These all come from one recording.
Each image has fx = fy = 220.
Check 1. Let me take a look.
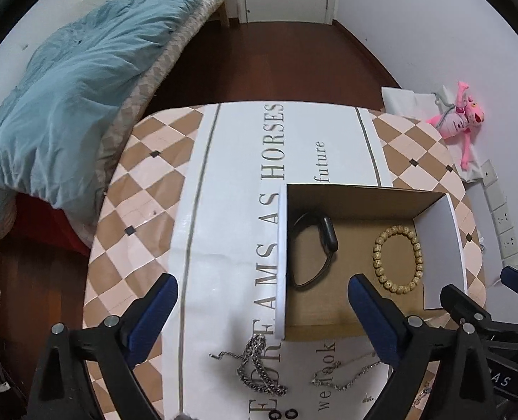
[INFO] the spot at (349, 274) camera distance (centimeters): 20.5
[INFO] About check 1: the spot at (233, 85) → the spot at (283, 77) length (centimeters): 28.0
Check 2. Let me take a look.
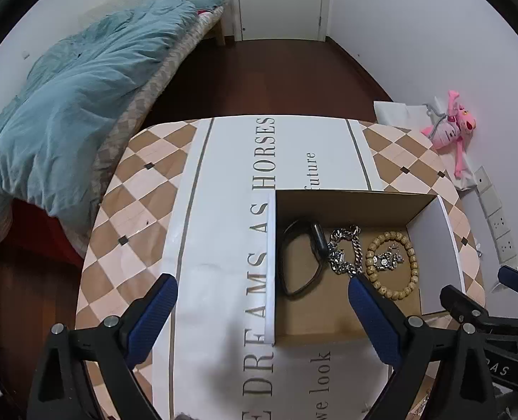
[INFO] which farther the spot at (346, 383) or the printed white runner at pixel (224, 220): printed white runner at pixel (224, 220)
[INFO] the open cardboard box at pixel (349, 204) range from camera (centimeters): 19.1
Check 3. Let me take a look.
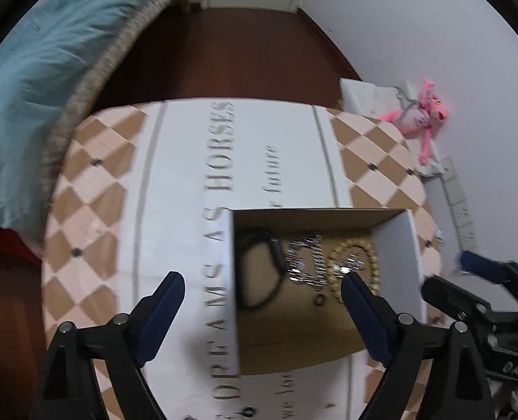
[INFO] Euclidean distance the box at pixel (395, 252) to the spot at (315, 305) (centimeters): 10.2
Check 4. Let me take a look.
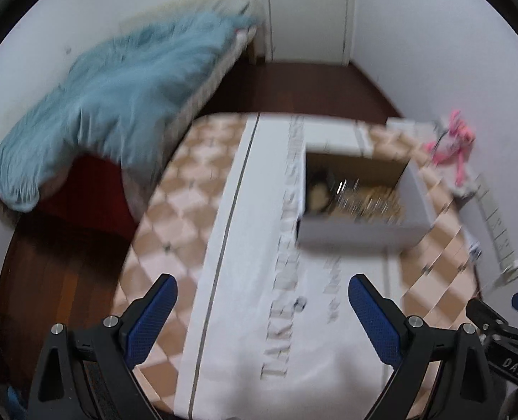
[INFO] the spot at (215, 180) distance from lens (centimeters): 36.4
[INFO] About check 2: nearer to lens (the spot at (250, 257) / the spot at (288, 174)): spot at (250, 257)
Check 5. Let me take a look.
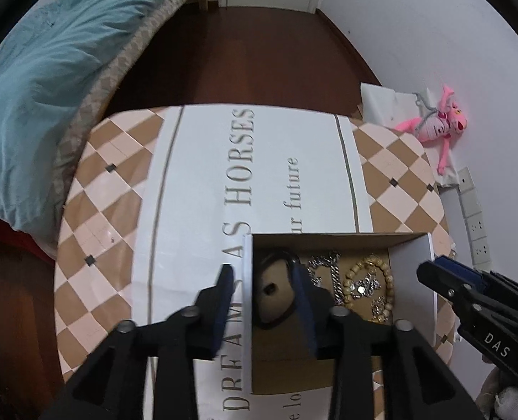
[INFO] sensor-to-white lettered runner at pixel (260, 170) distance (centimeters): 24.8
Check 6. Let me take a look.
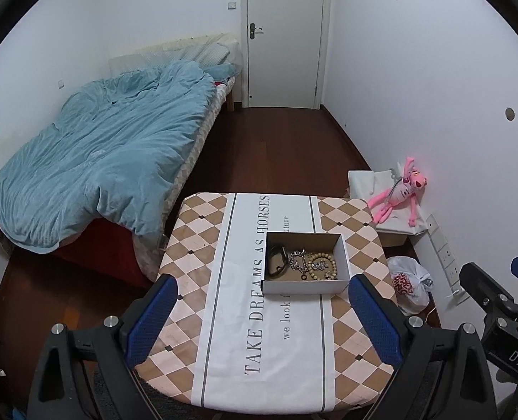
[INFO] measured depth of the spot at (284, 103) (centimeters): 236.2
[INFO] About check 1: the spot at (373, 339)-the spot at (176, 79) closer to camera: spot at (373, 339)
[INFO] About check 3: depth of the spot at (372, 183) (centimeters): 27.2
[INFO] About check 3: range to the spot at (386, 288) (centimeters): 20.5
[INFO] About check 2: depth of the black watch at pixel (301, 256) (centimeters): 21.7
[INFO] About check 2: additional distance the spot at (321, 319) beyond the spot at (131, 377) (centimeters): 14.4
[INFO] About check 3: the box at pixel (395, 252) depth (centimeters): 19.6
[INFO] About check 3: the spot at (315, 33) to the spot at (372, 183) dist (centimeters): 180.8
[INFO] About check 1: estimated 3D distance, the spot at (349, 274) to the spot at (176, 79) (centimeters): 139.6
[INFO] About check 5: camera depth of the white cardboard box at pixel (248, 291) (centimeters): 13.7
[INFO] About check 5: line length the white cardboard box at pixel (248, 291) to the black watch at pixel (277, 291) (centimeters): 7.5
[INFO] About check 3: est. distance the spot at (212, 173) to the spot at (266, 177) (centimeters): 6.2
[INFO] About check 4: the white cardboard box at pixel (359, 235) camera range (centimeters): 24.5
